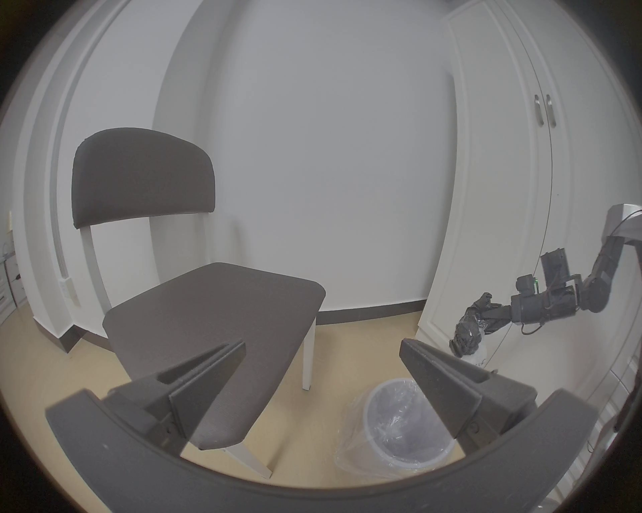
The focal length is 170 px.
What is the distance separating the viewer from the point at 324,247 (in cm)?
77.9

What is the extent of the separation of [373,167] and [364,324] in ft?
2.688

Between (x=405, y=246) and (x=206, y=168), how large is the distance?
93.3 cm

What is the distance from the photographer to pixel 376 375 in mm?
612

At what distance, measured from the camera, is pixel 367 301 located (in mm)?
939

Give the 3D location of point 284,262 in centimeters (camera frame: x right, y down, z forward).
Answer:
(-16.4, 2.3, 76.2)

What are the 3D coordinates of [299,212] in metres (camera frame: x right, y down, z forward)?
(-0.090, -0.184, 0.706)

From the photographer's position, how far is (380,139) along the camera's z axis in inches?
26.20

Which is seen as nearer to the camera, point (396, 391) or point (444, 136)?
point (396, 391)

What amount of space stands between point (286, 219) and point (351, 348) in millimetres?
664

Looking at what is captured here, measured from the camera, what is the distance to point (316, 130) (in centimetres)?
60.7

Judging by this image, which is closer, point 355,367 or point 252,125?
point 252,125

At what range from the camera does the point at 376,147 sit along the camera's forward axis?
0.676 m

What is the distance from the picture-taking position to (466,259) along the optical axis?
55.1 centimetres

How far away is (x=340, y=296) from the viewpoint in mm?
885

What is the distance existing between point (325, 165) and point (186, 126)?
55.7 cm

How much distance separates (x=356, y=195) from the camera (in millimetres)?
731

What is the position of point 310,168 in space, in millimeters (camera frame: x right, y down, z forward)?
(-44, -358, 657)

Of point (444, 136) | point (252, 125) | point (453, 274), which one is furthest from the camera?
point (444, 136)

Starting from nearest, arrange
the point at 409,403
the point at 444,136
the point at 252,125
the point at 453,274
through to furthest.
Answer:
the point at 409,403 < the point at 252,125 < the point at 453,274 < the point at 444,136

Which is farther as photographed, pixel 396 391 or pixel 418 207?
pixel 418 207

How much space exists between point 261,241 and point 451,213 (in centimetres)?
82.2

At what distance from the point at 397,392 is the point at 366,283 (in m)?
0.581
